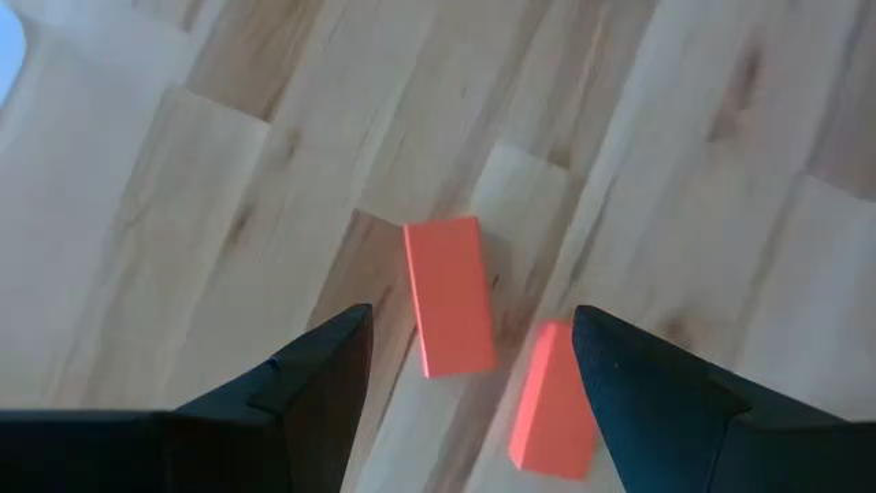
* **sideways alignment to the red-orange block at (442, 241):** 0.01m left.
* **forward reach from the jaw tips to the red-orange block at (442, 241):** 0.07m.
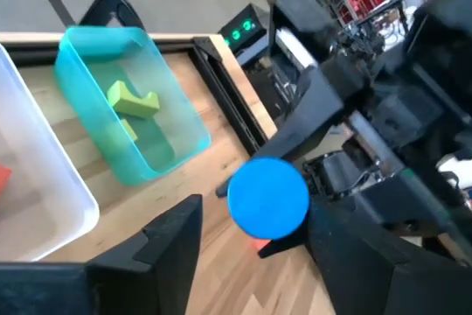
* **sideways alignment to the yellow-green block at (131, 105):** 0.14m left.
* **forward reach from the jaw tips to the yellow-green block at (131, 105):** 0.27m.
